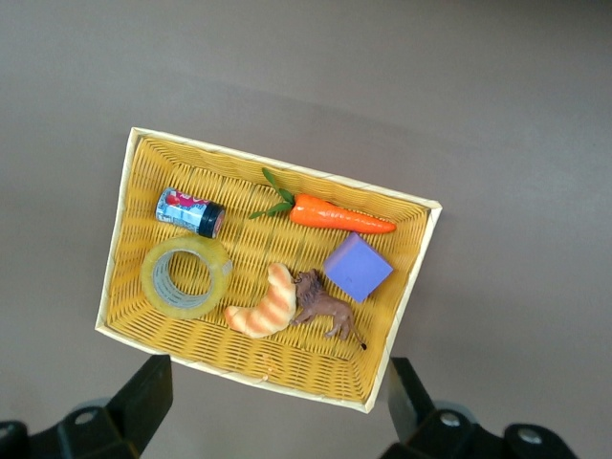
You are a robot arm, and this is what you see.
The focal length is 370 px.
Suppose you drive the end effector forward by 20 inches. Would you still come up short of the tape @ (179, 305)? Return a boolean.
false
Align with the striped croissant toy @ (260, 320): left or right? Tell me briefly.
My answer: left.
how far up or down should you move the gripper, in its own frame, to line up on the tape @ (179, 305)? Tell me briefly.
Move the gripper 3.1 inches down.
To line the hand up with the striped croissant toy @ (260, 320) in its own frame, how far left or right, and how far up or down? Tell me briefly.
It's 2.0 inches to the left and 4.0 inches down.
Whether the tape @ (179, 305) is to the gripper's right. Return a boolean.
false
